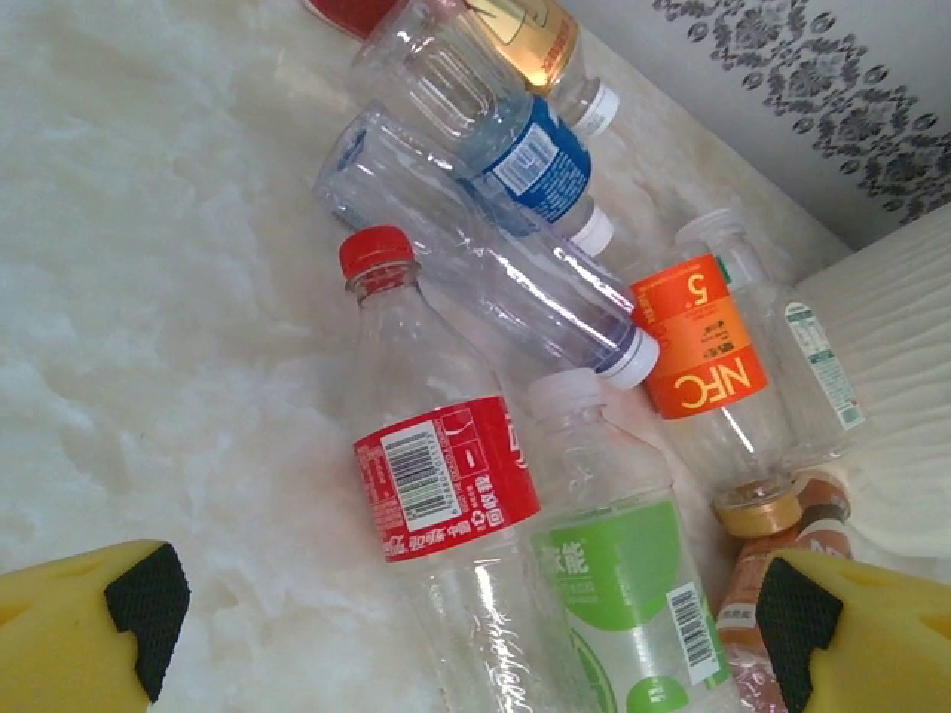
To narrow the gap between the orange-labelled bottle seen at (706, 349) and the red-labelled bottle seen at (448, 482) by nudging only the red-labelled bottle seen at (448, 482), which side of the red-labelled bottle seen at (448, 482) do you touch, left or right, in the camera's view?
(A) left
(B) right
(A) left
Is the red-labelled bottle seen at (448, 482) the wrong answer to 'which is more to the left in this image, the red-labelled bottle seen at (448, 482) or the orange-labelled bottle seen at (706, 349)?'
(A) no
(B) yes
(A) no
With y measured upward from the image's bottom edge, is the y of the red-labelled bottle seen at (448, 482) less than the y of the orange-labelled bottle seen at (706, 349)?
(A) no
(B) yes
(B) yes
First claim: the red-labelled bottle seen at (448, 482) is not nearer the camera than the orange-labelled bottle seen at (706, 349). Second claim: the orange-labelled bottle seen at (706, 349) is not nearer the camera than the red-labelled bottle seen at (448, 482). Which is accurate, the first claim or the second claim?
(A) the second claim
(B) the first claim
(A) the second claim
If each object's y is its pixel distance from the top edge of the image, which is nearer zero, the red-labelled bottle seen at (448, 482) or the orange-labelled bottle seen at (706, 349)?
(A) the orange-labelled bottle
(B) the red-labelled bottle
(A) the orange-labelled bottle
